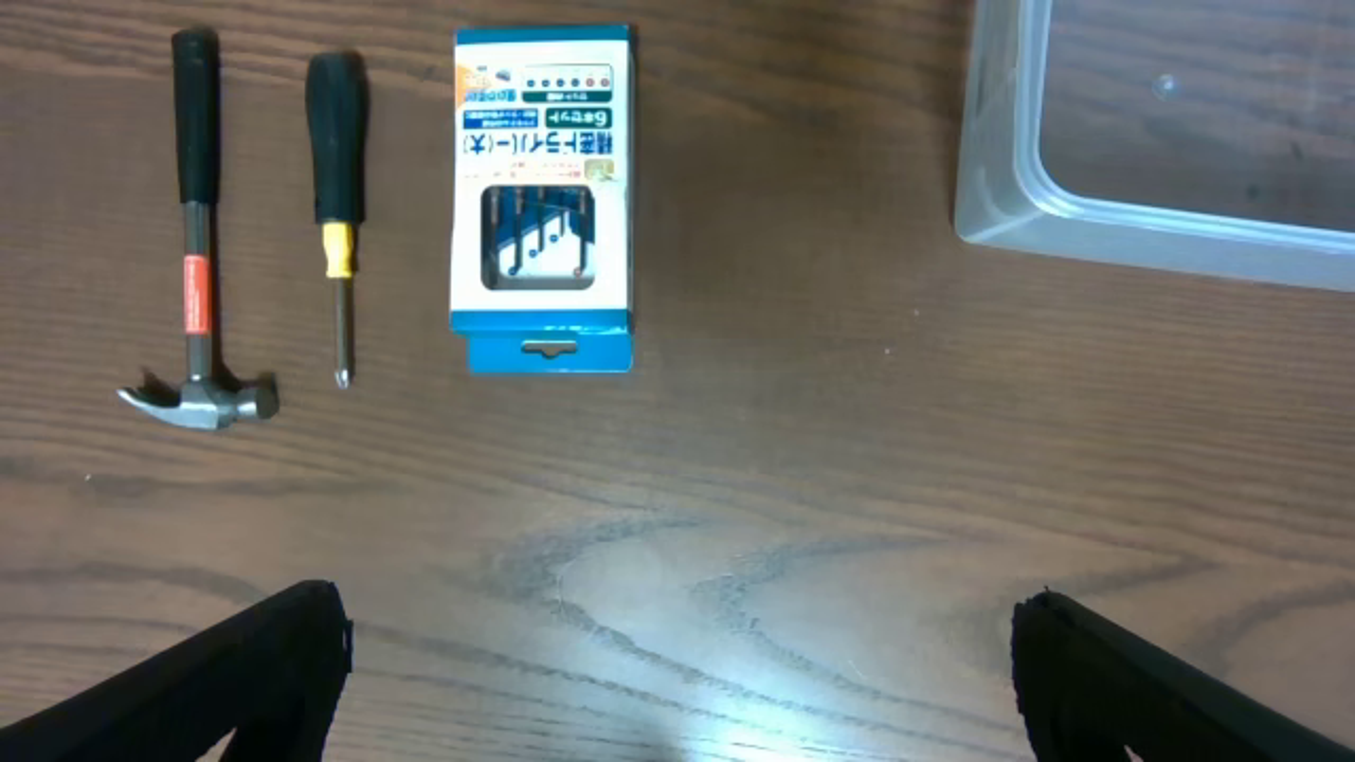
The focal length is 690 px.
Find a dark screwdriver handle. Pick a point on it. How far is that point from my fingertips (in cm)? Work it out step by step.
Where the fingertips would meet: at (675, 625), depth ~ 9.5 cm
Dark screwdriver handle: at (335, 81), depth ~ 30.7 cm
Forward = object depth - fingertip depth = 30.7 - 9.5 = 21.2 cm
Right of the fingertips ~ -15.5 cm
Down from the fingertips ~ -16.9 cm
Straight-line distance = sqrt(forward**2 + right**2 + down**2) = sqrt(21.2**2 + (-15.5)**2 + (-16.9)**2) = 31.2 cm
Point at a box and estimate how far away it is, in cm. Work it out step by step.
Location: (543, 77)
Edge pixels: (454, 198), (630, 199)
Apparent size = sqrt((630 - 454)**2 + (199 - 198)**2) = 176 px
True size ~ 7.5 cm
Distance from the camera = focal length * true size / apparent size = 690 * 7.5 / 176 = 29.4 cm
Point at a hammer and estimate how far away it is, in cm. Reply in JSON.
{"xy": [208, 405], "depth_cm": 30.6}
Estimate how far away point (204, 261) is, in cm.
31.4
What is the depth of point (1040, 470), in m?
0.302
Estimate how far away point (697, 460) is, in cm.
30.9
